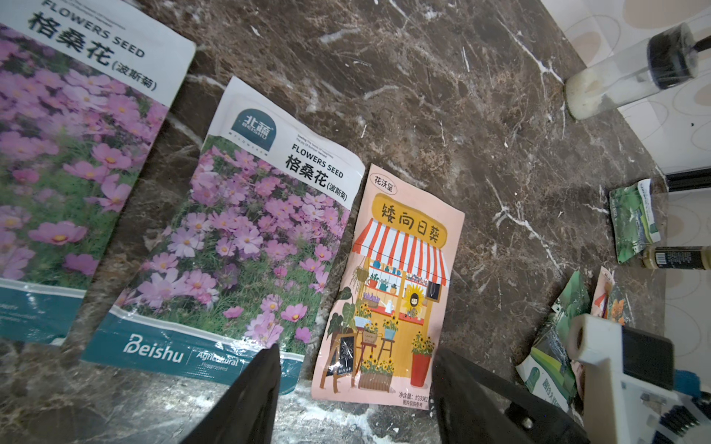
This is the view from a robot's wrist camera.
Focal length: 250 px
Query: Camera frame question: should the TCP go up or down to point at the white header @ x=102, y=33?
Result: Up.
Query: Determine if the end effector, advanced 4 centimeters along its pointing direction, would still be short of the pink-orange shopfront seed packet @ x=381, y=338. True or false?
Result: True.
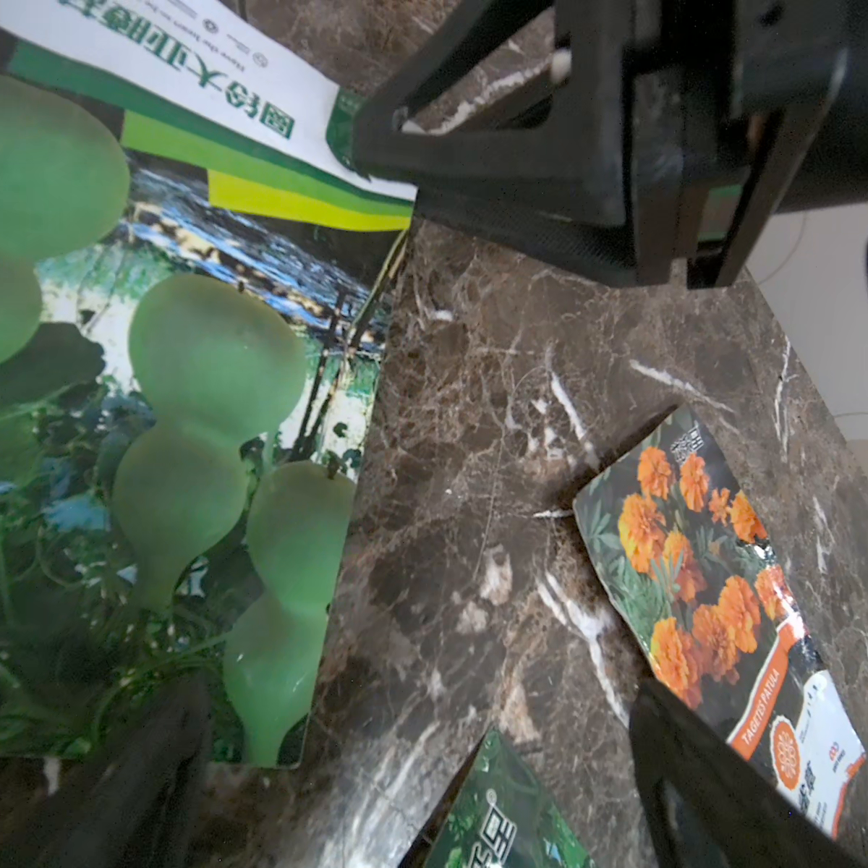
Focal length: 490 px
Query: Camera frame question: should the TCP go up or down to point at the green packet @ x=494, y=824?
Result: Down.
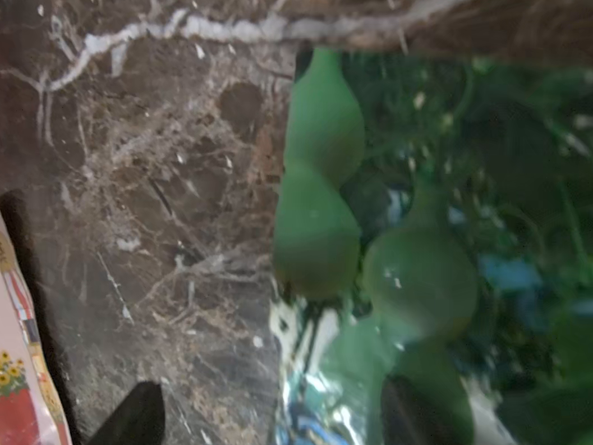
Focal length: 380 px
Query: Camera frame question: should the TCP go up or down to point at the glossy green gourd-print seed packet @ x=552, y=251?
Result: Up.
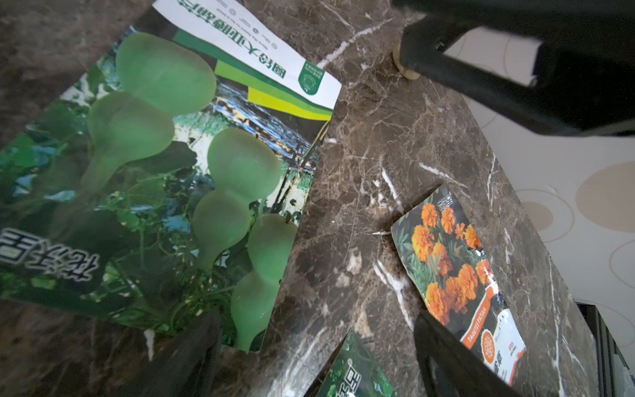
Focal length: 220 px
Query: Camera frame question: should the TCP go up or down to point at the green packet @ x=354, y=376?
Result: Down.
